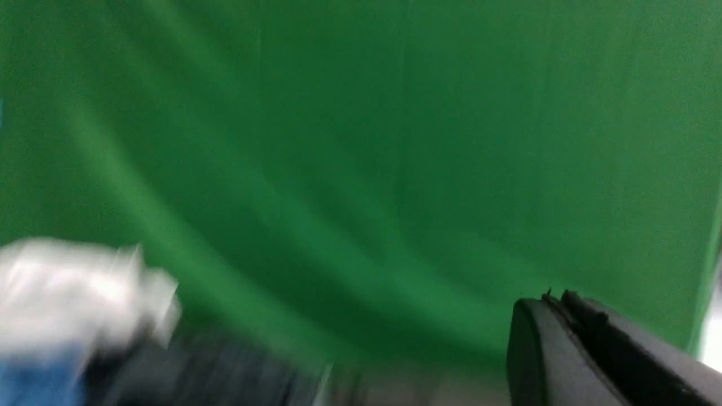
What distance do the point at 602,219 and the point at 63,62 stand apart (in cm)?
57.7

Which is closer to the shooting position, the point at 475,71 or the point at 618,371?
the point at 618,371

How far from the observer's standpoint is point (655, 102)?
507mm

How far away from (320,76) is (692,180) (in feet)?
1.29

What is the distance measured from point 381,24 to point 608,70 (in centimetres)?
22.7

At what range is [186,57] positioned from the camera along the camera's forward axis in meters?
0.52

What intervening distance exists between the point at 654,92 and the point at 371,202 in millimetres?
300

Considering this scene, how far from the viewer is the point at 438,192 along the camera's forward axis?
53.0cm

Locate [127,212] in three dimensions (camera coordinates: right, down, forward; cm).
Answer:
(-24.6, 0.4, 53.4)

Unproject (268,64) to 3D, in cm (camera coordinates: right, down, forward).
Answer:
(-9.5, -14.6, 51.4)

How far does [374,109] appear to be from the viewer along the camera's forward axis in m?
0.51

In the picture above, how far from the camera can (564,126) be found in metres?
0.51

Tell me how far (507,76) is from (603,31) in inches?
3.94

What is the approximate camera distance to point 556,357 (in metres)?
0.09

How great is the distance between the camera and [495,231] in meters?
0.54

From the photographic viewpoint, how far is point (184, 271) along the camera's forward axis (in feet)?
1.77

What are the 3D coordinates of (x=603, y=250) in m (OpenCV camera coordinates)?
(0.252, 0.043, 0.538)

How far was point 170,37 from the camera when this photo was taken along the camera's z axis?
516 millimetres

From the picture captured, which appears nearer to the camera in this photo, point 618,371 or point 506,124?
point 618,371

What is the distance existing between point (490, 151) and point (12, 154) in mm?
491
